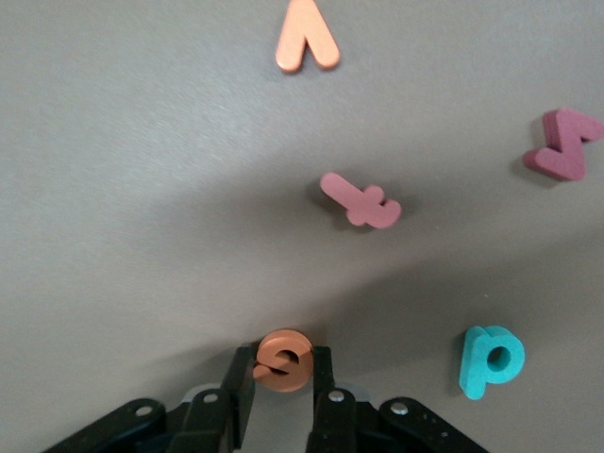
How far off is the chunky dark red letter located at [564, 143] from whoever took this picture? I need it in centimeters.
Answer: It's roughly 14.2 centimeters from the lens.
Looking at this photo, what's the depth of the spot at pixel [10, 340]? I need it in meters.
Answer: I'd say 0.153 meters.
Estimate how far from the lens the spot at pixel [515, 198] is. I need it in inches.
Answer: I'd estimate 6.0 inches.
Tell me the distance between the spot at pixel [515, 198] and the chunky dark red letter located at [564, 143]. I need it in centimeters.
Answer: The distance is about 2.7 centimeters.
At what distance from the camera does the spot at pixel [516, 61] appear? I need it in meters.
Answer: 0.142 meters, roughly.
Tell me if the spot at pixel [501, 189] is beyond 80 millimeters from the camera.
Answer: Yes
